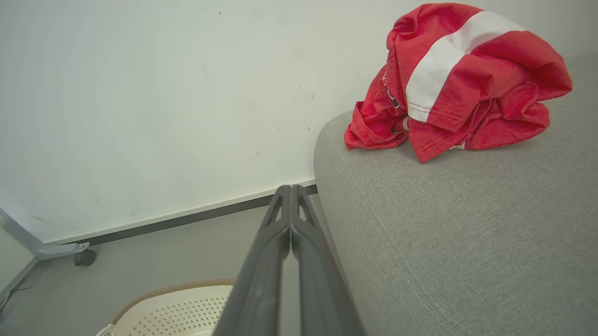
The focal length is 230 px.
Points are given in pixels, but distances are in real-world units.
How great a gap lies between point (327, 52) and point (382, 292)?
57.5 centimetres

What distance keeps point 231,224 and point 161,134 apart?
36.5 cm

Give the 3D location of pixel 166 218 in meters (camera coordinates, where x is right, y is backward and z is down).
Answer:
(-0.489, -0.812, 0.122)

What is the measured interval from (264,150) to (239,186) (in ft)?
0.54

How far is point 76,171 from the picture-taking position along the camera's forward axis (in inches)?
27.11

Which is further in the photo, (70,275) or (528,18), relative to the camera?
(70,275)

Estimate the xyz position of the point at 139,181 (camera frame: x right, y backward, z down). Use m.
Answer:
(-0.531, -0.732, -0.010)

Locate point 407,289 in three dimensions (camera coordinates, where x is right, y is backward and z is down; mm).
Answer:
(106, -225, 106)

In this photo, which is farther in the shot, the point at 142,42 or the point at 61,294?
the point at 61,294

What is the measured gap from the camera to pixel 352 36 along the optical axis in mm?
572

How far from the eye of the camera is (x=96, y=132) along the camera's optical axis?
0.63m

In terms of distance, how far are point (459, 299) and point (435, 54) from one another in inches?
10.26

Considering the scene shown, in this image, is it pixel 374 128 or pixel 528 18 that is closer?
pixel 374 128

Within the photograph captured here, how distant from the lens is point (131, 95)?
1.942 feet

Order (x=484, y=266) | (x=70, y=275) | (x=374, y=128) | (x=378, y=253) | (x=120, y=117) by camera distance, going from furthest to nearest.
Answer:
(x=70, y=275) → (x=120, y=117) → (x=374, y=128) → (x=378, y=253) → (x=484, y=266)

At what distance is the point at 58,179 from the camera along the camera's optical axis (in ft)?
2.28

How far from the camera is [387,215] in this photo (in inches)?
11.06

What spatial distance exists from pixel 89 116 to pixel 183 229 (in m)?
0.45

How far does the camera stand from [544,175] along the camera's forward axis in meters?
0.23

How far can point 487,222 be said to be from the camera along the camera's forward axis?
21.9cm

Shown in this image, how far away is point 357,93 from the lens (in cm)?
65.3

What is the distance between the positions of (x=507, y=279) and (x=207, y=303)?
1.710 feet

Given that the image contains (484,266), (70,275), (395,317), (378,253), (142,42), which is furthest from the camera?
(70,275)
